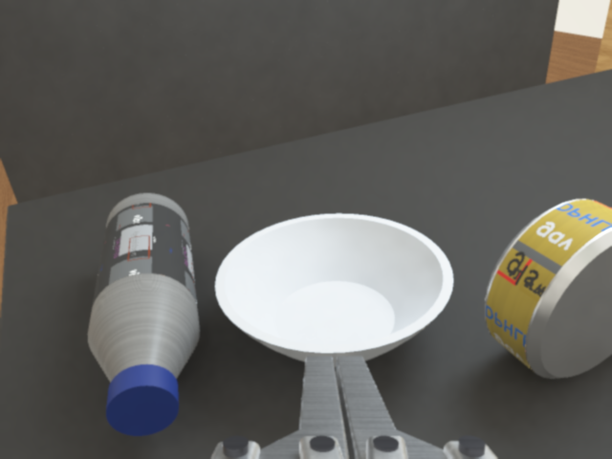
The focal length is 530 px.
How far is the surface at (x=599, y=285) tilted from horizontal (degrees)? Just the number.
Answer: 90
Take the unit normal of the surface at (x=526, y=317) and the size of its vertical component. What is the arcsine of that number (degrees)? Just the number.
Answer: 11
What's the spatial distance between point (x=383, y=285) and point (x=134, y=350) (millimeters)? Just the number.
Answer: 150
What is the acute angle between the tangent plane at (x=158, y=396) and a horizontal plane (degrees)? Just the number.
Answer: 90
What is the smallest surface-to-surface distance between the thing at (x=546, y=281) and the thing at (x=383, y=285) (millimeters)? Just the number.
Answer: 16
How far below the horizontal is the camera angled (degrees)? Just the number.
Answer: 30
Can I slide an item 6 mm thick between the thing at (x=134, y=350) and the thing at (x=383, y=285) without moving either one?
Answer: yes
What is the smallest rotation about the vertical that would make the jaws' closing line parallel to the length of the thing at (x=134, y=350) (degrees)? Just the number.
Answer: 77
